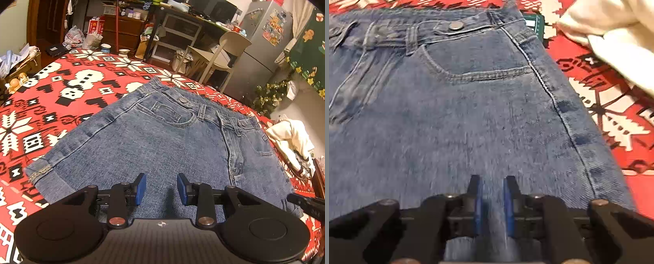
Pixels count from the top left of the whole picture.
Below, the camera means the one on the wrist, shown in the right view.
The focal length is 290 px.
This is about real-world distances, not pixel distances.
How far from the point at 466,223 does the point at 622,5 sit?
0.266 metres

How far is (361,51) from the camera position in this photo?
292 mm

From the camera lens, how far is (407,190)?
0.631 ft

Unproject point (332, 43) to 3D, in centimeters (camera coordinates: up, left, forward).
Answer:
(10.6, 19.4, 30.5)

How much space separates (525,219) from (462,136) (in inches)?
5.26

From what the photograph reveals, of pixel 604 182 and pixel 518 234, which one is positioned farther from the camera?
pixel 604 182

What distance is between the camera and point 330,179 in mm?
196

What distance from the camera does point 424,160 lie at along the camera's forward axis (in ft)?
0.681

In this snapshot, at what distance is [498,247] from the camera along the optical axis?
0.550 feet

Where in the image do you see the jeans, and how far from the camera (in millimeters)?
[424,105], 243 millimeters

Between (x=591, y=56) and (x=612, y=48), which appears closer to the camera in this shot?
(x=612, y=48)

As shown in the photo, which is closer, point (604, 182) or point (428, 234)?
point (428, 234)

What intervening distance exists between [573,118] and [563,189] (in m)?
0.067

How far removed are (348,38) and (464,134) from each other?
20.8 centimetres

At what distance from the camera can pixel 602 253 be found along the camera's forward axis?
0.072m

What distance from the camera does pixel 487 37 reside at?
0.993ft

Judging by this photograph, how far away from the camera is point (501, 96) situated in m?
0.248

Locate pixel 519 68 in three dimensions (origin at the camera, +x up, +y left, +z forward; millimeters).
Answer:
(60, -27, 268)
